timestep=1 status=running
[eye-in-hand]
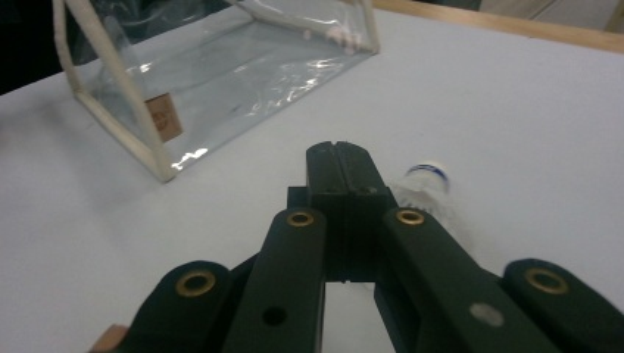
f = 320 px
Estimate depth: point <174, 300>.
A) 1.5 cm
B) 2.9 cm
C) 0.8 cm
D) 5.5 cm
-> D
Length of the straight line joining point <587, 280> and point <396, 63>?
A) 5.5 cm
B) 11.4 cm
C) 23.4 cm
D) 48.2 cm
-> C
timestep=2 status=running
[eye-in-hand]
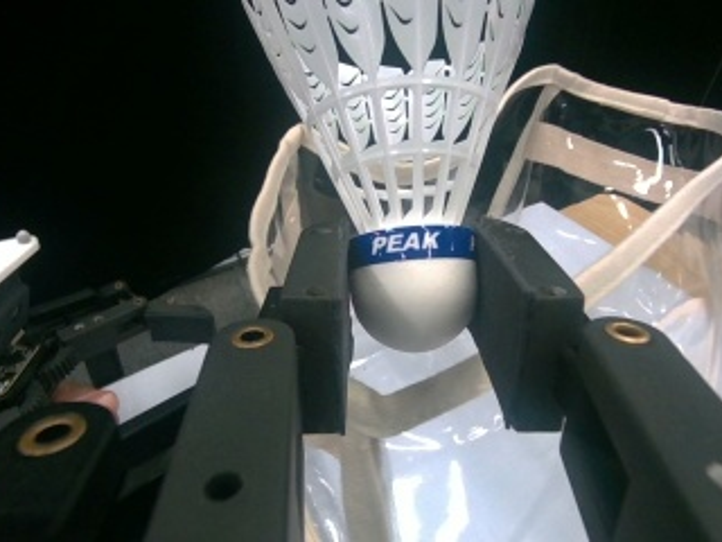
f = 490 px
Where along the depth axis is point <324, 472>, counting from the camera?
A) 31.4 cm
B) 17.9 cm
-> A
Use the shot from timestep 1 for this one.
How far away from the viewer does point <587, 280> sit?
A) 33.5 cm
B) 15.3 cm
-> B
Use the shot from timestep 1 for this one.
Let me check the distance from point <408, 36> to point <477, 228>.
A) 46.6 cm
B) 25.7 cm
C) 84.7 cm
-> B
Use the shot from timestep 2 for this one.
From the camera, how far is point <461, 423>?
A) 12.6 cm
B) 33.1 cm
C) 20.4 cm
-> B
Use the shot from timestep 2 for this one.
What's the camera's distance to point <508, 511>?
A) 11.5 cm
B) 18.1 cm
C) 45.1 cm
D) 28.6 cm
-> D
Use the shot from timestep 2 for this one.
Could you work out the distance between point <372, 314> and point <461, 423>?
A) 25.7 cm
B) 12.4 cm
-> A
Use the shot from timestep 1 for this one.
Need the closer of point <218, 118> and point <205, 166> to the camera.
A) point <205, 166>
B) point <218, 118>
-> A
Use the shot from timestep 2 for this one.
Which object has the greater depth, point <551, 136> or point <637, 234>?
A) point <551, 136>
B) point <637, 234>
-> A
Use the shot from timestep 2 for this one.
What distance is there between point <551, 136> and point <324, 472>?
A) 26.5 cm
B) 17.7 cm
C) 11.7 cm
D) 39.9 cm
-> A
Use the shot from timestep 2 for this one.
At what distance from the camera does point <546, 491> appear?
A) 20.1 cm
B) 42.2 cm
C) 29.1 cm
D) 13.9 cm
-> C
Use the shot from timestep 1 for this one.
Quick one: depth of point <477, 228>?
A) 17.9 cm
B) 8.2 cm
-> A
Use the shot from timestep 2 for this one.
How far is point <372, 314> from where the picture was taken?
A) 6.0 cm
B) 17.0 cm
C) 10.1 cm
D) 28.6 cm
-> C
